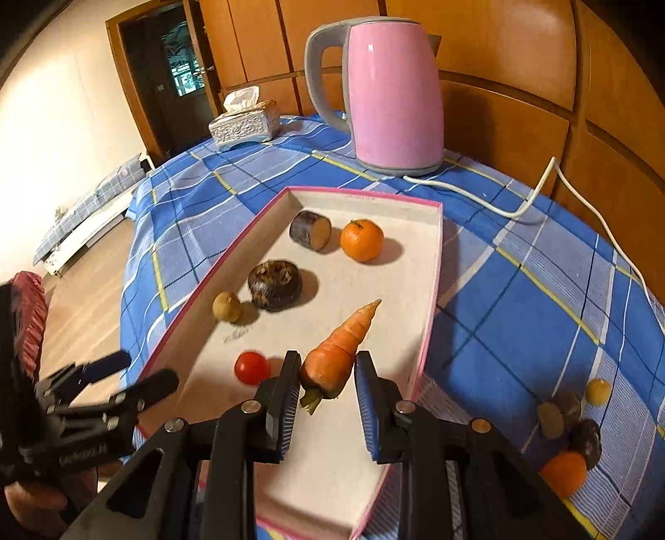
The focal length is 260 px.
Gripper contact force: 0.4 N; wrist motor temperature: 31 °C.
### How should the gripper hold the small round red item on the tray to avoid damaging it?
Gently, with light pressure

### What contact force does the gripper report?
0.4 N

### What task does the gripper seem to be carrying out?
Picking up or placing a carrot

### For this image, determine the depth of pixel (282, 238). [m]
0.277

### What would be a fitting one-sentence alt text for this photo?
A black gripper reaches over a pink-rimmed tray of produce on a blue checked tablecloth, with a pink kettle behind.

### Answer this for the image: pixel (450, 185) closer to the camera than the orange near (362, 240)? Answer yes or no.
No.

